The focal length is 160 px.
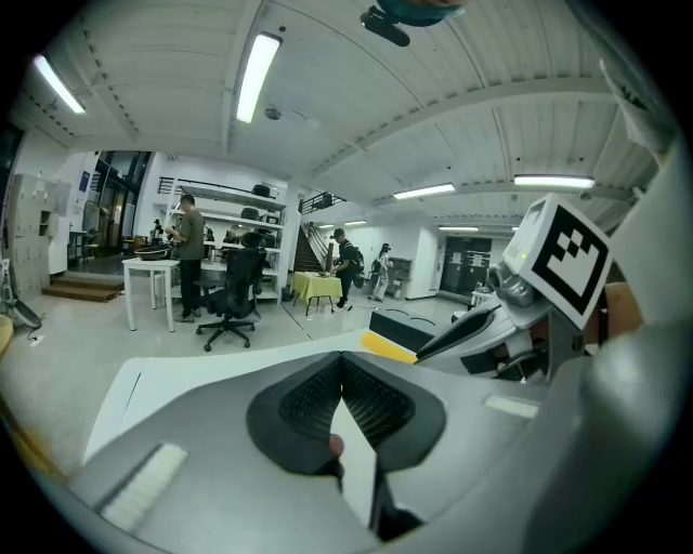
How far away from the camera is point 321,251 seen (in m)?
6.40

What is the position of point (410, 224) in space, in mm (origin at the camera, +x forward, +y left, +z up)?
(4878, -2209, 1600)

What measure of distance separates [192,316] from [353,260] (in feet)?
8.87

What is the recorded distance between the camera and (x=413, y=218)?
483.1 cm

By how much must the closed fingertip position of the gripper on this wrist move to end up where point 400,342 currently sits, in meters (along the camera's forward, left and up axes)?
(0.342, -0.166, -0.152)

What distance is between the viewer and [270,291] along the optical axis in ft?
10.09

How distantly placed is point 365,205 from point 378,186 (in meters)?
0.84

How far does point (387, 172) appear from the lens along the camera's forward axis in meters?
2.95

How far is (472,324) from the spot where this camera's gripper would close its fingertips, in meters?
0.14

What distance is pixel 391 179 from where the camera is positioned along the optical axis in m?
3.17

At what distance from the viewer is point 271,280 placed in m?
3.32

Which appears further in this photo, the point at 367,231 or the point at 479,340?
the point at 367,231

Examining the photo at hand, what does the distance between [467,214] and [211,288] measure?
5906 mm

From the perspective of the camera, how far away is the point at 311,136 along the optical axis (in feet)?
7.02

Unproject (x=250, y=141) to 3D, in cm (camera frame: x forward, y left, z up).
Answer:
(218.8, 162.4, 237.5)

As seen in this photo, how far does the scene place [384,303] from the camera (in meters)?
4.16

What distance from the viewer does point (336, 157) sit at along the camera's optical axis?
264.4 cm

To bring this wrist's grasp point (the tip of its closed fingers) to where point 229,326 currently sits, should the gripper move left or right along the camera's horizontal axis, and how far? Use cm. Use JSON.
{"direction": "left", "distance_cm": 122.6}

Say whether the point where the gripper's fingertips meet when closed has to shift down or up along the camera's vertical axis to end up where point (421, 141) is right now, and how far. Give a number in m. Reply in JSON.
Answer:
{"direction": "up", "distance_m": 1.996}

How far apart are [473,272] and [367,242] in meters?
4.14

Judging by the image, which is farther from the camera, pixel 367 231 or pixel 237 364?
pixel 367 231

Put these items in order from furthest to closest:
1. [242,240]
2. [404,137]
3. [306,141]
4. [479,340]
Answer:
[306,141], [404,137], [242,240], [479,340]

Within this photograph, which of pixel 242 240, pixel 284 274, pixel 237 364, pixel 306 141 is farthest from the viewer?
pixel 284 274

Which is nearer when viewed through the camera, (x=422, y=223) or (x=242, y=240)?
(x=242, y=240)

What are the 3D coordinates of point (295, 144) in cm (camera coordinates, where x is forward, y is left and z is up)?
(236.0, 82.4, 228.9)

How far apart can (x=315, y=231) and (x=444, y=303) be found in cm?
548.9

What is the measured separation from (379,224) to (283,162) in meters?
3.80
